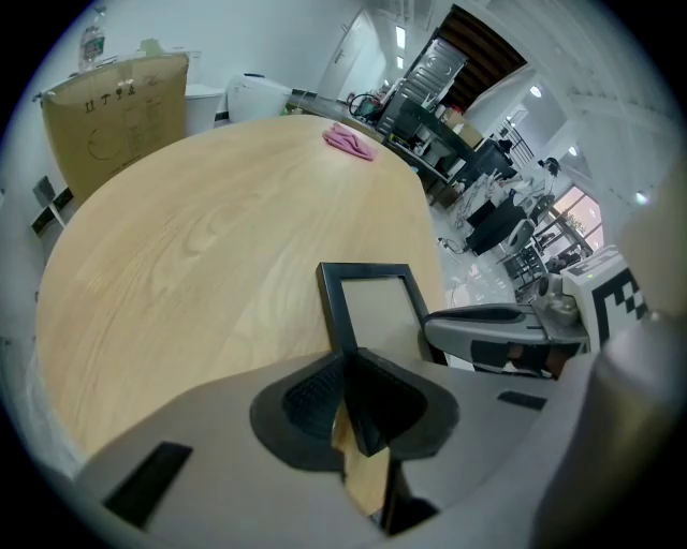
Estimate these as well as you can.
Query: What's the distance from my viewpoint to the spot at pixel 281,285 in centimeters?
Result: 12.5 centimetres from the camera.
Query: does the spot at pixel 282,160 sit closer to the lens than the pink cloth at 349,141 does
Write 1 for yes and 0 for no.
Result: 1
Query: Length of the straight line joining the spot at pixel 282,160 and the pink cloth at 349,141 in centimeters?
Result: Approximately 25.3 centimetres.
